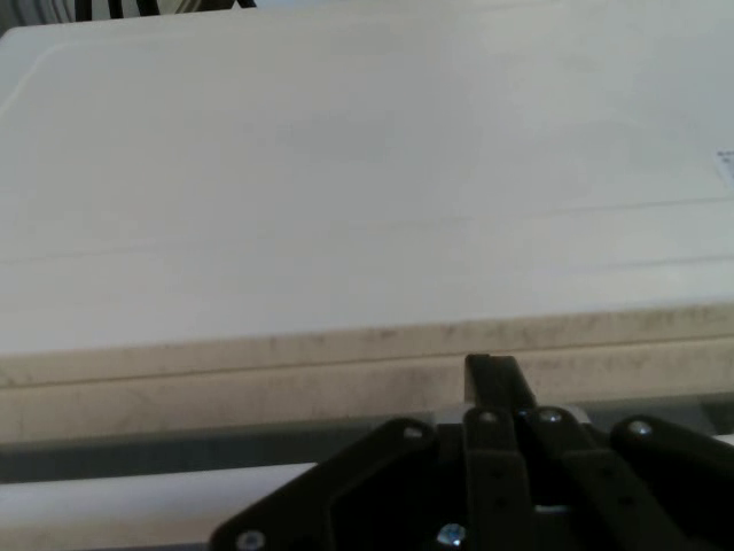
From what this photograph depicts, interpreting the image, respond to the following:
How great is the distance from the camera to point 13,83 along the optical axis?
1.310 feet

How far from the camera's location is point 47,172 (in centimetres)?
32.4

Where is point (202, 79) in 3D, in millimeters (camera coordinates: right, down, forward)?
(-91, -108, 386)

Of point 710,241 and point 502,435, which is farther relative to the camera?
point 710,241

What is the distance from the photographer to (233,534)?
103 mm

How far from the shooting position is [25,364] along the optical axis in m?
0.245

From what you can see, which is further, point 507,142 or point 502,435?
point 507,142

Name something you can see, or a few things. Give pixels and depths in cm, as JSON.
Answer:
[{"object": "handle bar", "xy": [138, 505], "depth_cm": 21.7}]

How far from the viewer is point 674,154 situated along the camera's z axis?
29.9 centimetres

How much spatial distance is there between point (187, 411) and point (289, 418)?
1.50 inches

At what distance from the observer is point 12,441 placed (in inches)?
10.52

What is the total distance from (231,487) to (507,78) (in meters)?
0.250

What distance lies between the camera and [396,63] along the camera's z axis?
0.387m

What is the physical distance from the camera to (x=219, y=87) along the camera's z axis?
0.378 meters

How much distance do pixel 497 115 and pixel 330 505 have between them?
0.859 ft

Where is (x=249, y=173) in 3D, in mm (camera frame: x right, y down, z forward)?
(-54, -46, 314)

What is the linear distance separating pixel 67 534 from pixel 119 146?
189 mm

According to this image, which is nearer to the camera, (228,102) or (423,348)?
(423,348)
